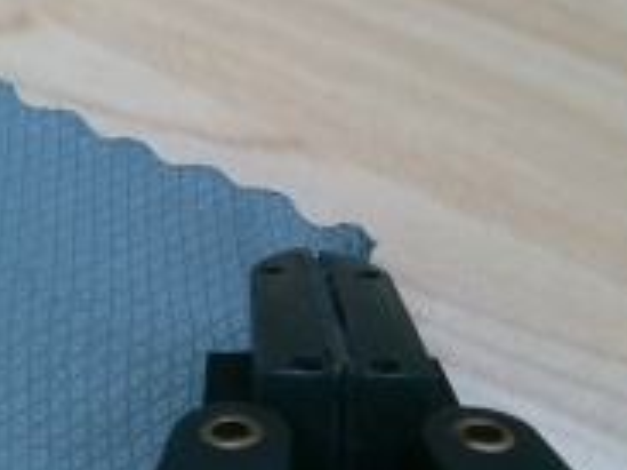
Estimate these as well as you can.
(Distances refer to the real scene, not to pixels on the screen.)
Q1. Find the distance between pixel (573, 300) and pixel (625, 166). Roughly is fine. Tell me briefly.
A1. ~4 centimetres

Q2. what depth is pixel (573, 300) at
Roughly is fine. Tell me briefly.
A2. Roughly 14 centimetres.

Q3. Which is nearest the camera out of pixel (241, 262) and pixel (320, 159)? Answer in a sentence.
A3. That's pixel (241, 262).

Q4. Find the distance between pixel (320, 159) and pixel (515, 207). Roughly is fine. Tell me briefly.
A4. approx 4 centimetres

